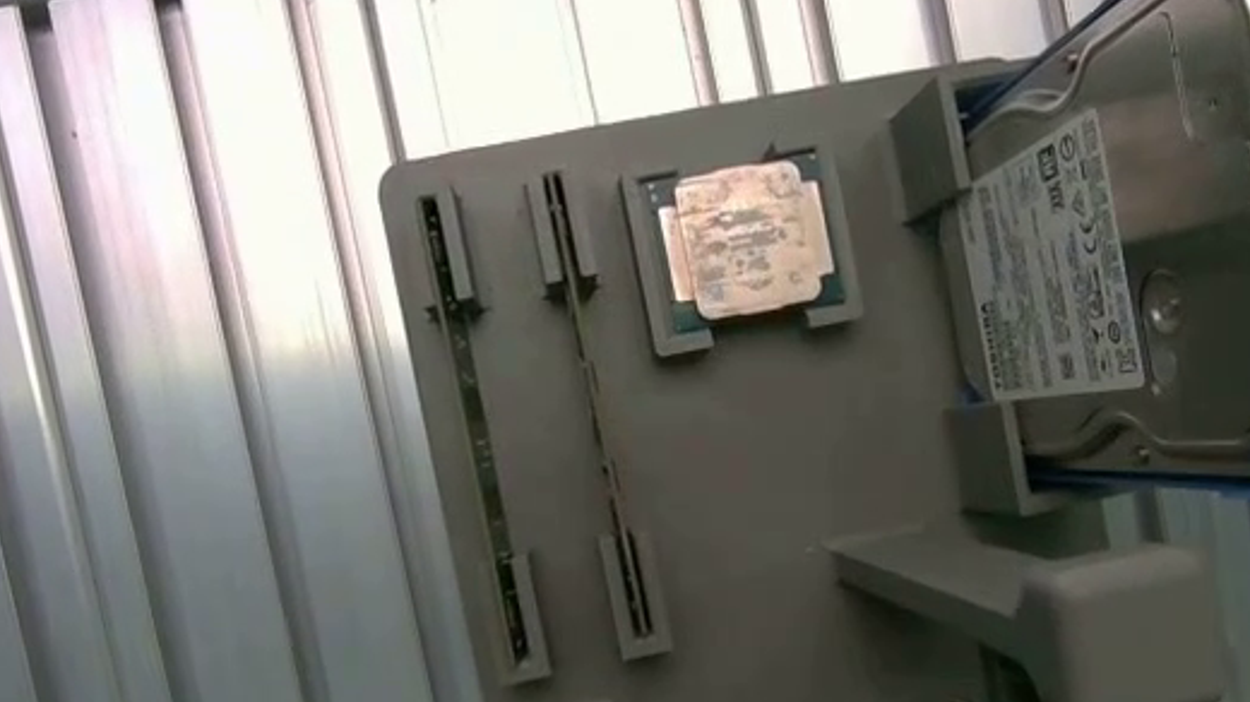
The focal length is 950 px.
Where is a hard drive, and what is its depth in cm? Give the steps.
Position in the image: (1143, 248)
Edge pixels: (1106, 8), (1179, 473)
Span in pixels = √((1179 − 1106)² + (473 − 8)²) = 471 px
True span ≈ 10.1 cm
Distance from the camera = focal length × true span / span in pixels = 950 × 10.1 / 471 = 20.4 cm
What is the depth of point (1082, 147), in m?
0.210
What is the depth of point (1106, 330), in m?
0.215
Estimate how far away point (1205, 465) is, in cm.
19.5
